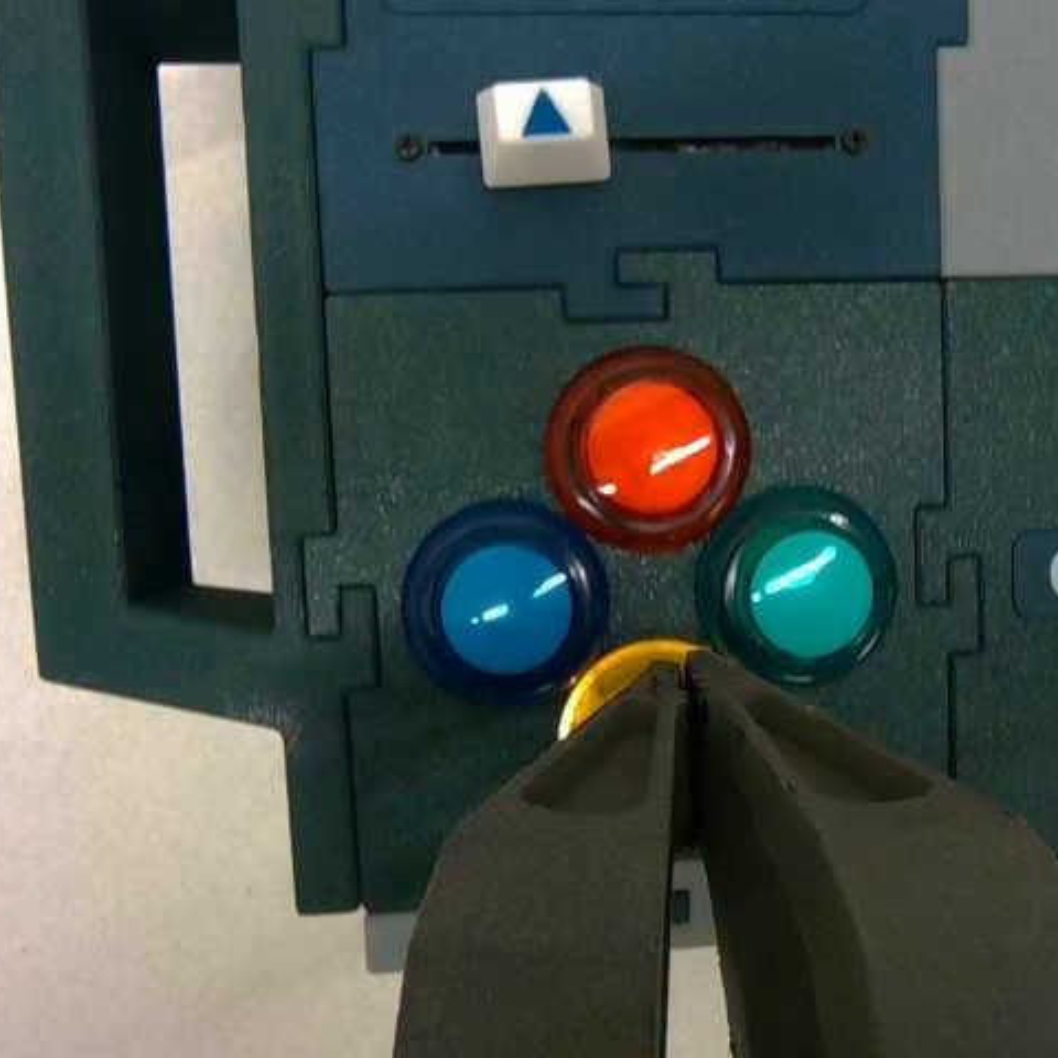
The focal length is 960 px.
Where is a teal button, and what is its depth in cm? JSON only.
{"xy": [794, 583], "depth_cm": 14.9}
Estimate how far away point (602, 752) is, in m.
0.10
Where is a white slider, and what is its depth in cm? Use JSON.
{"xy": [545, 131], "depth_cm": 13.5}
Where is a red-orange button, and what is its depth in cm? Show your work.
Location: (649, 448)
Edges: (543, 449), (750, 449)
Span in the image = 750 - 543 = 207 px
Actual span ≈ 3.2 cm
Depth = focal length × actual span / span in the image = 960 × 3.2 / 207 = 14.8 cm
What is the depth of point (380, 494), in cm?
14.9
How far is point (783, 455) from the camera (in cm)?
15.5
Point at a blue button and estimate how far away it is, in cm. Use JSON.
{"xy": [505, 600], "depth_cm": 14.5}
